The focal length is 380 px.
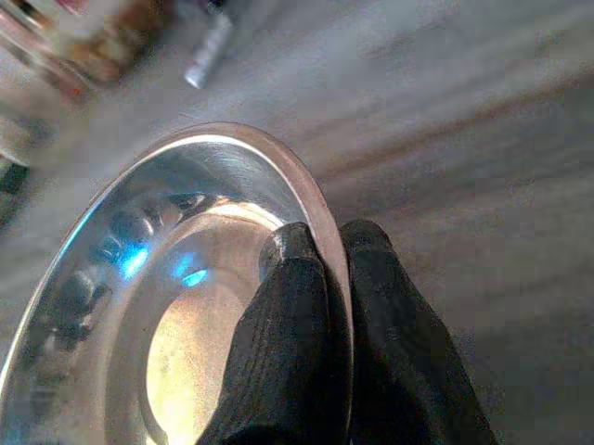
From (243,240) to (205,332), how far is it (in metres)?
0.04

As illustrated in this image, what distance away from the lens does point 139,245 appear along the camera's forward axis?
17.2cm

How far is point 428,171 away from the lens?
0.14 meters

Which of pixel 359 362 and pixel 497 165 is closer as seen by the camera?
pixel 359 362

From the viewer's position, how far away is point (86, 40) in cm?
36.5

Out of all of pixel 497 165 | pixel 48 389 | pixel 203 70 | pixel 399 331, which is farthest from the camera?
pixel 203 70

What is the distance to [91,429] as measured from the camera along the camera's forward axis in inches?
5.82

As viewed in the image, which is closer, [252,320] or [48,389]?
[252,320]

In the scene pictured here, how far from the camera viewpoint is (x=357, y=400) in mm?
63

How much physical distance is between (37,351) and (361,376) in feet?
0.51

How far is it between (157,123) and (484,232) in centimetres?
27.1

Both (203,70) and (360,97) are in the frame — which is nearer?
(360,97)

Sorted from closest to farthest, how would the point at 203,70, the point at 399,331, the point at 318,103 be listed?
the point at 399,331, the point at 318,103, the point at 203,70

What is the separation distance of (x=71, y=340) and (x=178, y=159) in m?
0.09

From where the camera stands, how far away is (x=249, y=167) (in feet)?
0.41

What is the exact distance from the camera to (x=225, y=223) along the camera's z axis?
154 millimetres

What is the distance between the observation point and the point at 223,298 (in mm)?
142

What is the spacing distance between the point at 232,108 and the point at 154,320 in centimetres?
14.7

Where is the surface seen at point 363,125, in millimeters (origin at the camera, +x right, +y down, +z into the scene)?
(30, -42, 169)

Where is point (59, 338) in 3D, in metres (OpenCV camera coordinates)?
(-0.102, 0.052, 0.161)

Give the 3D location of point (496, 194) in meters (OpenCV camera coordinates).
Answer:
(0.062, -0.008, 0.116)

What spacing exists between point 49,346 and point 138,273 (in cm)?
4.6

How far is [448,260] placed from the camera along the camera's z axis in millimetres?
115
